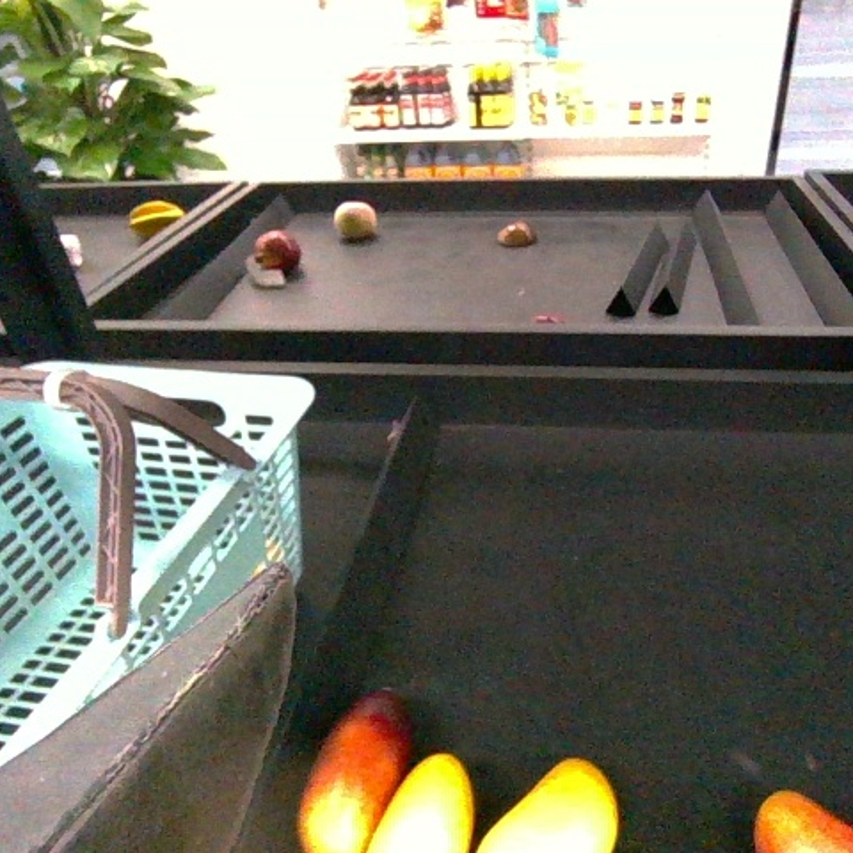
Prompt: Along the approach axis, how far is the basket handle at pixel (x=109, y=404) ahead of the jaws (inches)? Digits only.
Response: 10.0

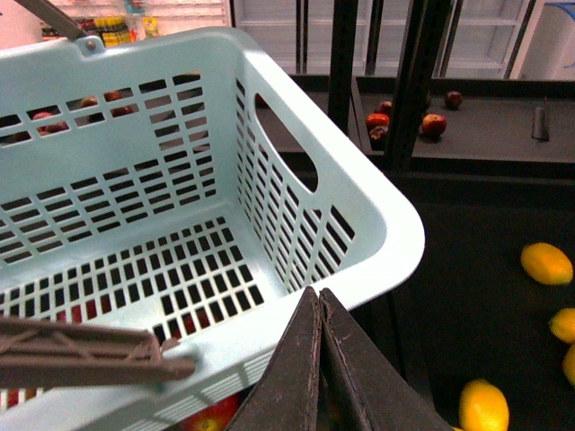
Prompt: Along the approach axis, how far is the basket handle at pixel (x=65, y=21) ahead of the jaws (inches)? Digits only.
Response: 9.0

